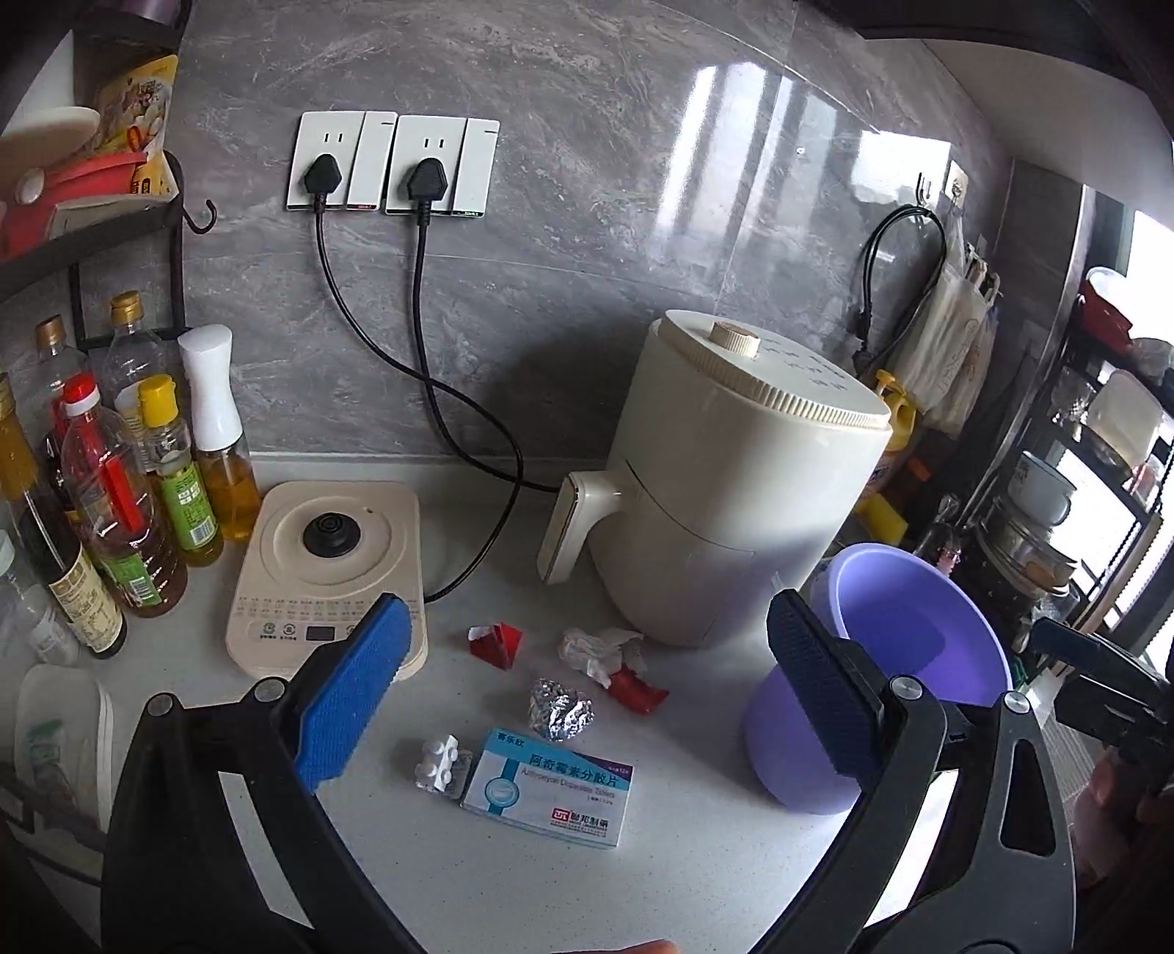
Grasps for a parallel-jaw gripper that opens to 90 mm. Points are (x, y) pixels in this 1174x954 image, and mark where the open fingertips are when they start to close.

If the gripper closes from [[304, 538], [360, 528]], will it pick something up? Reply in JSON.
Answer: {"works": true}

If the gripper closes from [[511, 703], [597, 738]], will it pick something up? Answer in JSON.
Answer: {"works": true}

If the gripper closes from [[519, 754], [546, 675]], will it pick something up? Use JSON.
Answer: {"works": false, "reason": "blocked"}

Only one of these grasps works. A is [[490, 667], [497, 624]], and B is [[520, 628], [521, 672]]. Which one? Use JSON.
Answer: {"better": "A", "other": "slips"}

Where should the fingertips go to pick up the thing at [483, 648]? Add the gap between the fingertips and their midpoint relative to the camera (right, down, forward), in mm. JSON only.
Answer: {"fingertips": [[492, 684], [500, 611]], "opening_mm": 74, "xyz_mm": [-73, 143, 345]}

